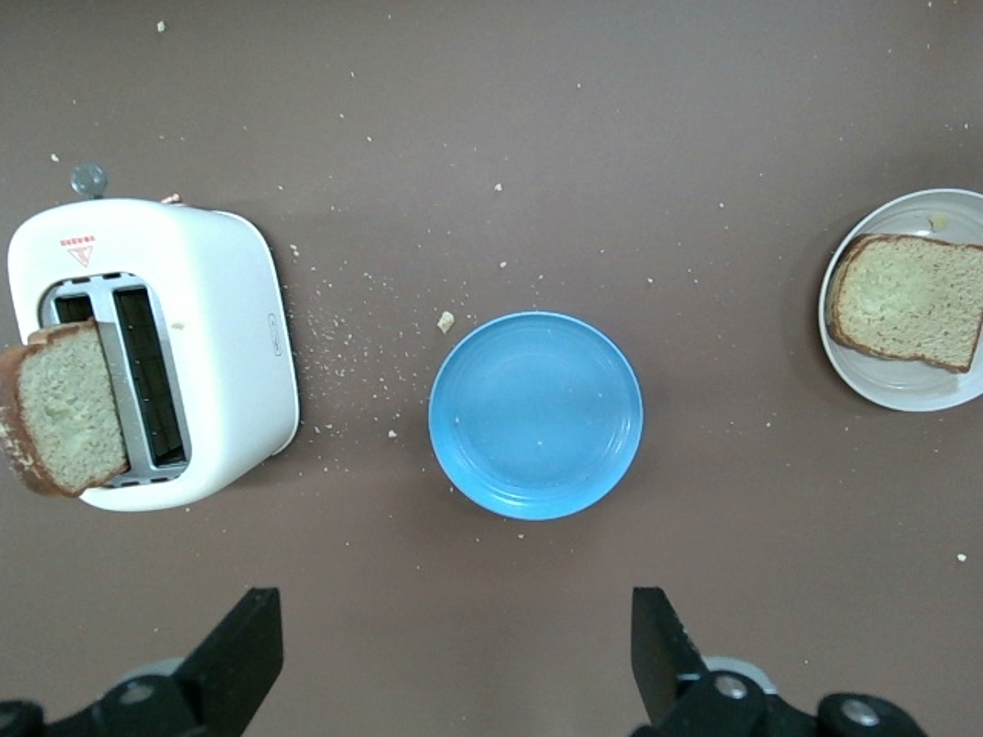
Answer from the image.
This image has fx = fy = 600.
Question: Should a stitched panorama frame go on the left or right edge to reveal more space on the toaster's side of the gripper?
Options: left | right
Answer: left

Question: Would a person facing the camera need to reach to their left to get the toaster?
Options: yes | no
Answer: no

